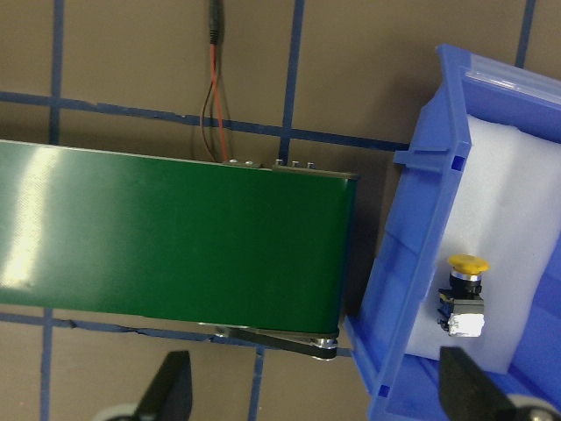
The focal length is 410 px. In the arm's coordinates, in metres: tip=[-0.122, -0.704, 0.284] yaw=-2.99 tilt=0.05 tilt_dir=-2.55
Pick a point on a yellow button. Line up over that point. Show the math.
Yellow button: at (468, 265)
Spot straight below the gripper: (285, 252)
Offset right in the picture ≈ 0.180 m
Offset up in the picture ≈ -0.021 m
Picture right, in the arm's axes = (cos(yaw), sin(yaw)) = (cos(-2.99), sin(-2.99)) = (-0.989, -0.151)
Picture up, in the arm's axes = (-sin(yaw), cos(yaw)) = (0.151, -0.989)
Move = offset right · picture right + offset up · picture up = 0.180 · (-0.989, -0.151) + (-0.021) · (0.151, -0.989) = (-0.181, -0.006) m
Goal = tip + move = (-0.122, -0.704) + (-0.181, -0.006) = (-0.303, -0.710) m
Length of the move = √((-0.181)² + (-0.006)²) = 0.181 m
Lined up already (within 0.02 m)? 0.181 ≥ 0.02, so no
